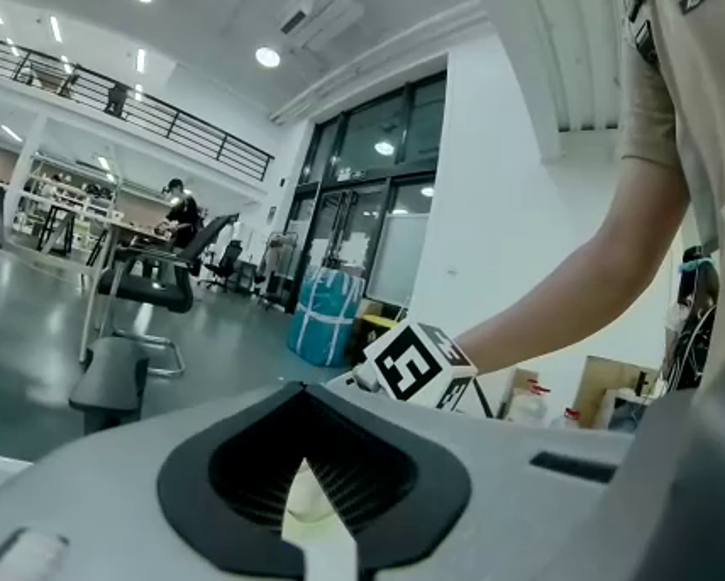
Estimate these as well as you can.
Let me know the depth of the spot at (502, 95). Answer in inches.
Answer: 97.9 inches
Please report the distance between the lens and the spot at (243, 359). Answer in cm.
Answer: 190.8 centimeters
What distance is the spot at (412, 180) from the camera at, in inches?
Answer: 144.3 inches
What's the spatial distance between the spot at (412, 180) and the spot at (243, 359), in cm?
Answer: 332.0 centimeters
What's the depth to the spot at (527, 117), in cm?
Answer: 230.6 centimeters
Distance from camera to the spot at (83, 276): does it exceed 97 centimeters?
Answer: yep
